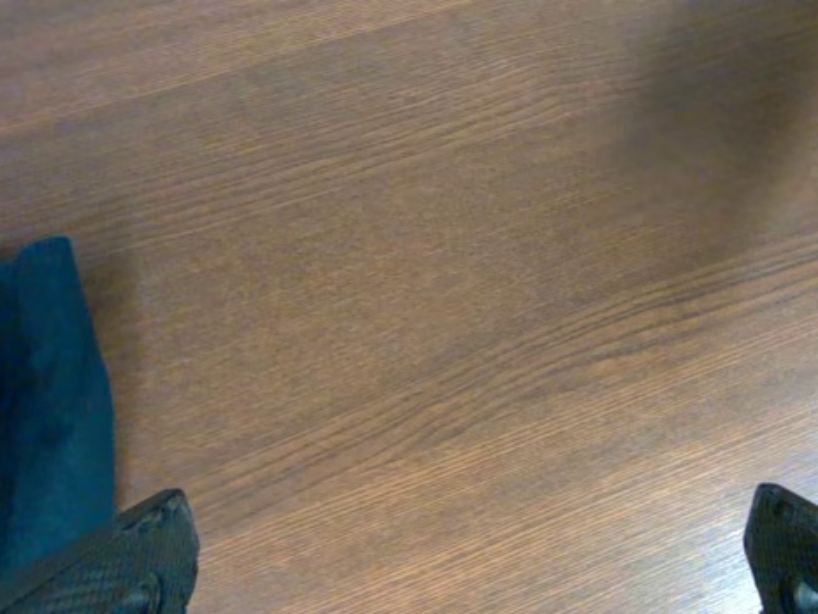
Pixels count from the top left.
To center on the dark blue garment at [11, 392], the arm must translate left.
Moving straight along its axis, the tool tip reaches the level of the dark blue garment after one hundred sixty-eight millimetres.
